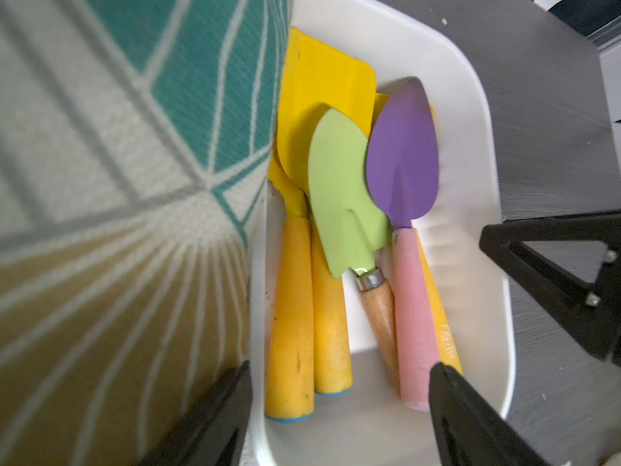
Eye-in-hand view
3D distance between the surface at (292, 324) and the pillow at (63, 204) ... 13 cm
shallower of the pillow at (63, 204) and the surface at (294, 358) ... the pillow at (63, 204)
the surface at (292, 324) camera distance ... 16 cm
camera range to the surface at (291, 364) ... 16 cm
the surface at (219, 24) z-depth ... 7 cm
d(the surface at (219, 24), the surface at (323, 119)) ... 10 cm
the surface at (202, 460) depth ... 7 cm
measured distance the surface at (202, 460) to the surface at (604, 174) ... 63 cm
